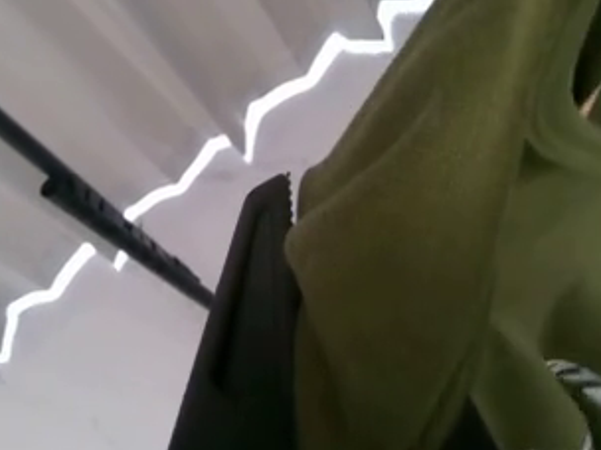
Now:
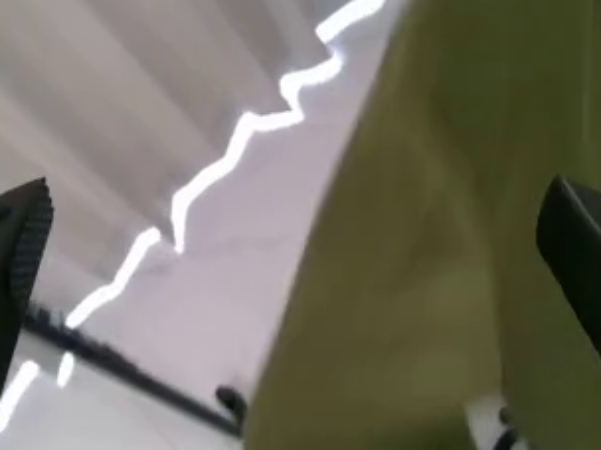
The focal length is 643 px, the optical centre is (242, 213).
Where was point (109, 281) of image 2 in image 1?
[174, 178]
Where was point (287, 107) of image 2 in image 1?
[380, 34]
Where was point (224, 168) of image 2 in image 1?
[304, 85]
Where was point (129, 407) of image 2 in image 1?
[176, 301]
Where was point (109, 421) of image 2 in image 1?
[156, 310]
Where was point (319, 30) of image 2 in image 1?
out of view
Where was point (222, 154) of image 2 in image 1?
[304, 72]
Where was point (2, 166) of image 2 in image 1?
[91, 54]
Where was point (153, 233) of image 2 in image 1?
[223, 140]
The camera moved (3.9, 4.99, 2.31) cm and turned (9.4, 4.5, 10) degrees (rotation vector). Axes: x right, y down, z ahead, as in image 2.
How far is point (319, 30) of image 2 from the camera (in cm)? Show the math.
Same point in image 1: out of view, so can't triangulate
Depth ~ 159.2 cm
